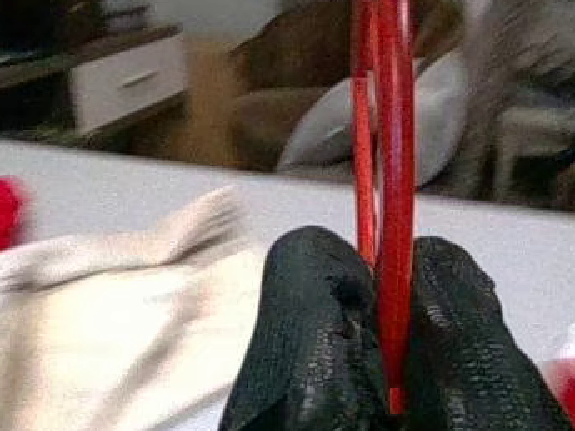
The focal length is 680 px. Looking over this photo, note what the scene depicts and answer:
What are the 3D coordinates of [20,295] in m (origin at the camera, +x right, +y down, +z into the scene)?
(-0.170, 0.051, 0.438)

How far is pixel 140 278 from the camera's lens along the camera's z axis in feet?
1.593

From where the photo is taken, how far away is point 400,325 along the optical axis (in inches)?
2.93

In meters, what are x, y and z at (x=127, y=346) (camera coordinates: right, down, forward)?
(-0.102, 0.084, 0.435)

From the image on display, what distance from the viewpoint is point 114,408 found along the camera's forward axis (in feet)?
1.314

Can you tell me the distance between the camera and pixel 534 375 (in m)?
0.066

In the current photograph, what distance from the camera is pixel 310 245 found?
0.084 m

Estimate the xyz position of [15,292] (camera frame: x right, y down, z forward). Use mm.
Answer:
(-173, 49, 438)

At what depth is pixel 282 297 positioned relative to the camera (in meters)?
0.075

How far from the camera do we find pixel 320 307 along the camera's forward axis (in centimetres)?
7.2

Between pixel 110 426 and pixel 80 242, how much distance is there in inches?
6.51

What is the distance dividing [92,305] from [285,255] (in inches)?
15.45

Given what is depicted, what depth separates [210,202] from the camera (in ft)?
1.903

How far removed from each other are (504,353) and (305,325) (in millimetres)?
20

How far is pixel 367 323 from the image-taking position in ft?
0.236

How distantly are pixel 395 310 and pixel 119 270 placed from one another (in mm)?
445

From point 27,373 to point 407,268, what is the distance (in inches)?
14.39

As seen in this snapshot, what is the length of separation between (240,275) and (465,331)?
457 mm
